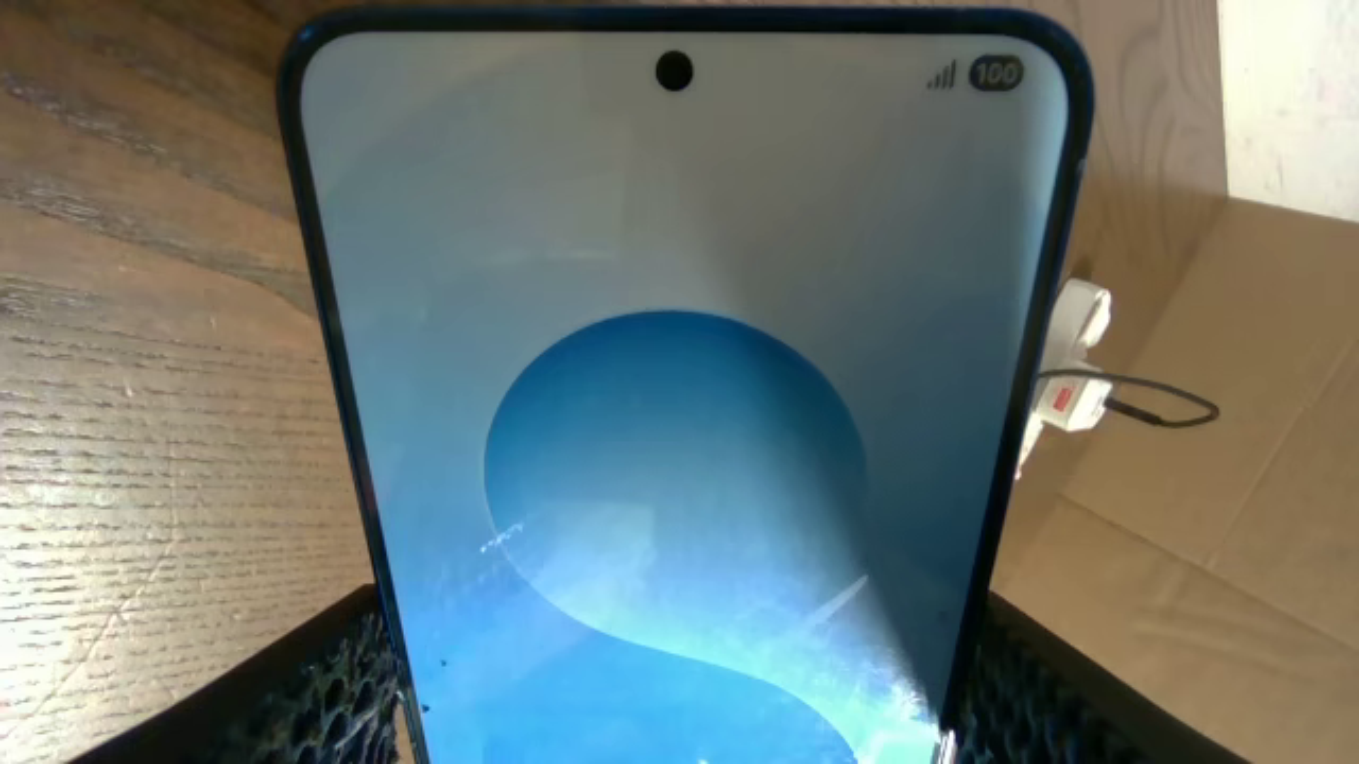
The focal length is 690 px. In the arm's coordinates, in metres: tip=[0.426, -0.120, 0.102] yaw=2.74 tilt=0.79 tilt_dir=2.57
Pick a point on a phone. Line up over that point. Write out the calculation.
Phone: pixel (686, 223)
Spot straight below the gripper: (677, 626)
Offset right in the image: about 0.002 m
Offset up in the image: about 0.057 m
Image right, in the arm's axes = (cos(yaw), sin(yaw)) = (cos(2.74), sin(2.74)) = (-0.920, 0.391)
Image up, in the arm's axes = (-sin(yaw), cos(yaw)) = (-0.391, -0.920)
Move = offset right * image right + offset up * image up = 0.002 * (-0.920, 0.391) + 0.057 * (-0.391, -0.920) = (-0.024, -0.052) m
Goal = tip + move = (0.426, -0.120) + (-0.024, -0.052) = (0.402, -0.172) m
Distance to move = sqrt((-0.024)^2 + (-0.052)^2) = 0.057 m
Lined up before the move (within 0.02 m)? 0.057 >= 0.02, so no
